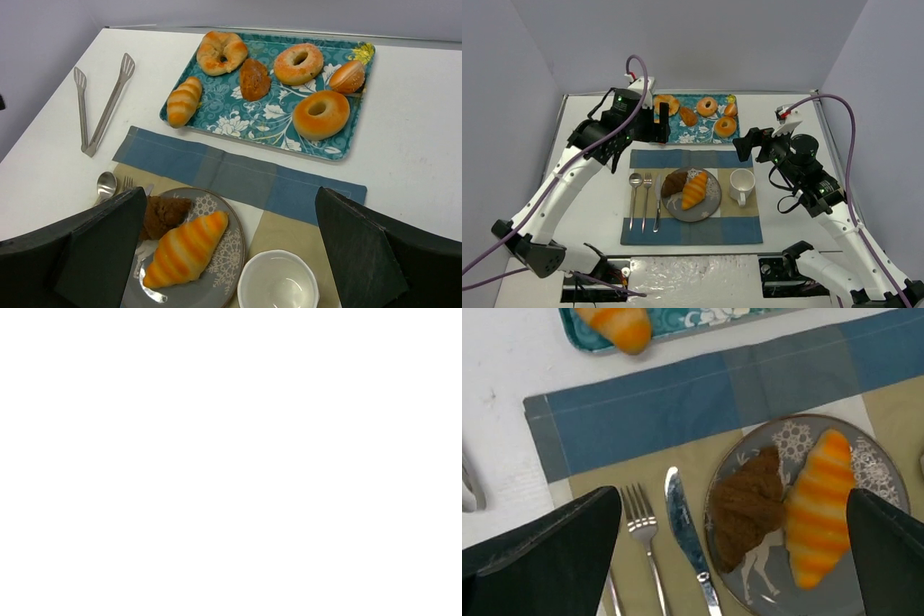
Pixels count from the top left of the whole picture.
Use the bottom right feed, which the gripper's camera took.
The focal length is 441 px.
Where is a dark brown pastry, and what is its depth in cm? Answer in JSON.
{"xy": [746, 506], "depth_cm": 38.5}
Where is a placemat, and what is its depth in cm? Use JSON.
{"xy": [765, 376], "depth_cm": 46.2}
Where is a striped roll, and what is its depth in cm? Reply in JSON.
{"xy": [819, 520], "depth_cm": 40.4}
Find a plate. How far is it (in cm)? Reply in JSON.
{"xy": [889, 489], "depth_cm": 46.1}
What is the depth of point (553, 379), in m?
0.428
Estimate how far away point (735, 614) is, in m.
0.436
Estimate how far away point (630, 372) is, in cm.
44.1
